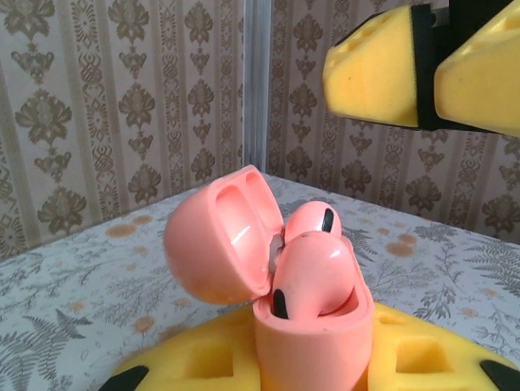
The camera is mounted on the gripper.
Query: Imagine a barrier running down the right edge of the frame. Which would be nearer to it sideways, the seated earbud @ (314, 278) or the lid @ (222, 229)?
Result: the seated earbud
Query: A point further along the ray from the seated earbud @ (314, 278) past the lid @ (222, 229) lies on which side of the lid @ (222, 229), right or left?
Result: left
